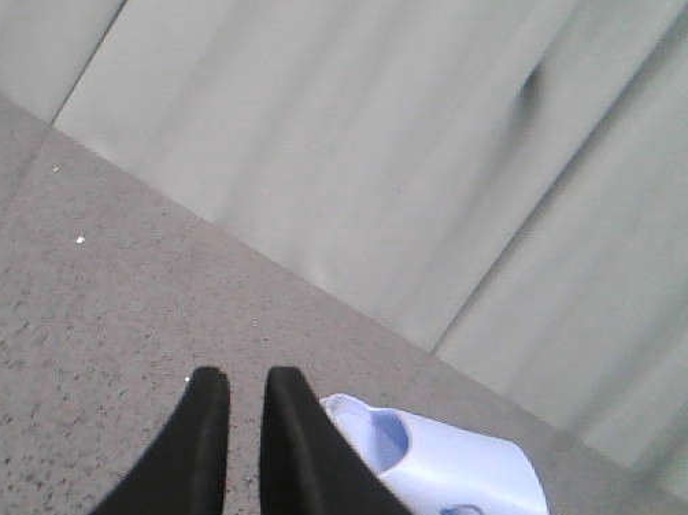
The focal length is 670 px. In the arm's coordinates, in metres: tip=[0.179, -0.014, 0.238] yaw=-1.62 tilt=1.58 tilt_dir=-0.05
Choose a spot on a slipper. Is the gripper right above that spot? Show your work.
Slipper: at (469, 484)
Spot straight below the gripper: below the picture
Offset right in the picture ~ 0.192 m
Offset up in the picture ~ 0.186 m
Picture right, in the arm's axes = (cos(yaw), sin(yaw)) = (cos(-1.62), sin(-1.62)) = (-0.049, -0.999)
Picture up, in the arm's axes = (-sin(yaw), cos(yaw)) = (0.999, -0.049)
Move = offset right * picture right + offset up * picture up = 0.192 * (-0.049, -0.999) + 0.186 * (0.999, -0.049) = (0.176, -0.201) m
New position = tip + move = (0.179, -0.014) + (0.176, -0.201) = (0.355, -0.215) m
Distance to move = sqrt(0.176**2 + (-0.201)**2) = 0.267 m
Lined up (within 0.02 m)? 0.267 >= 0.02, so no
